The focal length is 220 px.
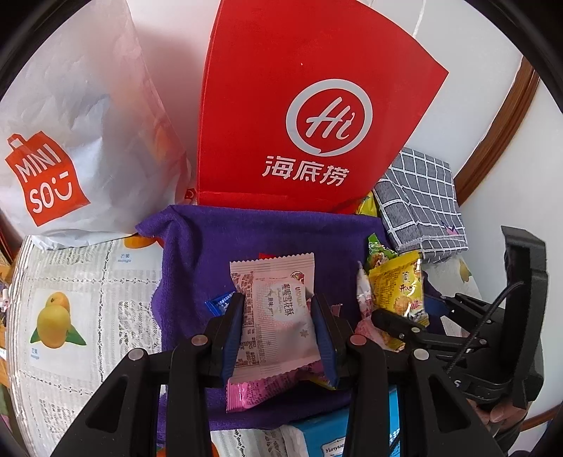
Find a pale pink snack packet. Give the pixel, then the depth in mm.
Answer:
(278,309), 109 mm

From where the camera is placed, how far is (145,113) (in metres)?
0.134

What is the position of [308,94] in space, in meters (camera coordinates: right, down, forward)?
(0.025, -0.121, 0.143)

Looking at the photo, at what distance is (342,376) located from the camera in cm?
6.4

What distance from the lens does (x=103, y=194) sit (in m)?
0.138

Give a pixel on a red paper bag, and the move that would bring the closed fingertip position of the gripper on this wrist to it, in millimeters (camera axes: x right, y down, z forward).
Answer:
(299,116), offset (19, -144, 30)

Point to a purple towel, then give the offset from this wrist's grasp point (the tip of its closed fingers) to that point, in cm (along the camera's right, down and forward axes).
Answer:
[218, 246], offset (-6.5, -3.2, 10.5)

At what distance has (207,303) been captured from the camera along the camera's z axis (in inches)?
7.42

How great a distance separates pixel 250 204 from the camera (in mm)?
244

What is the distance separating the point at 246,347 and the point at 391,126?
236mm

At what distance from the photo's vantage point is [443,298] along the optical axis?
0.169 meters

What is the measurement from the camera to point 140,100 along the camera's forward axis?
0.123m

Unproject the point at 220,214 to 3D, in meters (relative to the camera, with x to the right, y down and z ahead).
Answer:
(-0.061, -0.032, 0.227)

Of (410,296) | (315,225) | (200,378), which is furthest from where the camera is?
(315,225)

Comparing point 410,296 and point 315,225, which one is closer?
point 410,296

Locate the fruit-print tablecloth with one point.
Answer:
[81, 299]

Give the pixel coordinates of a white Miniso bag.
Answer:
(70, 141)

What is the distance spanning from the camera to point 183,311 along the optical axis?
0.560 feet

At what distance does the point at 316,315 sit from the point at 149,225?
0.181 meters

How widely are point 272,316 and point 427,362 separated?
78mm

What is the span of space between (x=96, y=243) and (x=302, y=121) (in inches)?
10.31
